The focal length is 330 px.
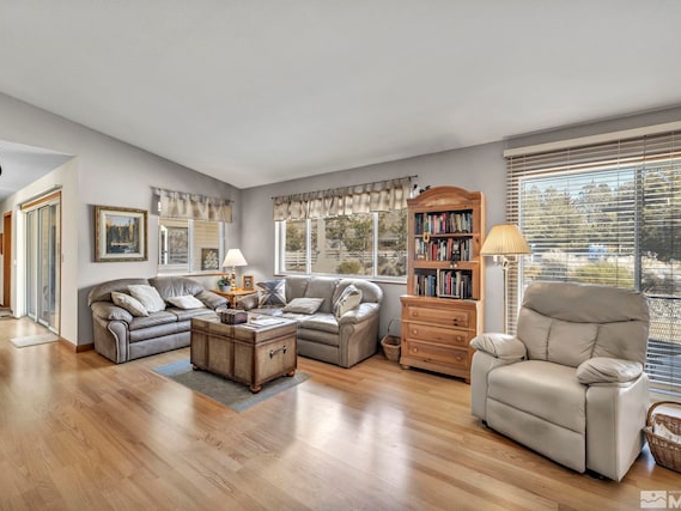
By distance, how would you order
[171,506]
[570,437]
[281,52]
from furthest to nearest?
[281,52] > [570,437] > [171,506]

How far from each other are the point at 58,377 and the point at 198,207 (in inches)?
120

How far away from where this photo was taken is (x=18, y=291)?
6.14m

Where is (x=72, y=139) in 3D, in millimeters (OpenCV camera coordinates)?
(-3416, -1478, 4136)

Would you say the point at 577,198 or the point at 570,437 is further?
the point at 577,198

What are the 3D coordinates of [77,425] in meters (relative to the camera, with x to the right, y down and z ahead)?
(-1.97, 1.27, 2.43)

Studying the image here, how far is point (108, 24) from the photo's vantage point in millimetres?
2463

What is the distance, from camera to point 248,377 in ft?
10.0

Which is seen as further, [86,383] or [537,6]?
[86,383]

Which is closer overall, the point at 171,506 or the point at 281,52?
the point at 171,506

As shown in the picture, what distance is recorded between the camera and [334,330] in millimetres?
3810

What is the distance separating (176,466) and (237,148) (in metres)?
3.73

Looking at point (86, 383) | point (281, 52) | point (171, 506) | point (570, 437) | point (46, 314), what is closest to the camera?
point (171, 506)

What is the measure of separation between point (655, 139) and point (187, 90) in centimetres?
426

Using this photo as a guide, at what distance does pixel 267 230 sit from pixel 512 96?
4.23 meters

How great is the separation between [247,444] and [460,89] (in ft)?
10.4

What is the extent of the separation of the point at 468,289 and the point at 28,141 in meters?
5.33

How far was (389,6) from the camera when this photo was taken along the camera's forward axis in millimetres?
2032

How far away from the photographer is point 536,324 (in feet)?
9.02

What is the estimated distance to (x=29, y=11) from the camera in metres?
2.41

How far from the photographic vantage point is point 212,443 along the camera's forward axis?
2.24 metres

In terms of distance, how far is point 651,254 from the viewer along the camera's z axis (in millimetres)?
2993

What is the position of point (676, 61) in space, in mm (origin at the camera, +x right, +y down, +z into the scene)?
(2297, -1326, 2353)
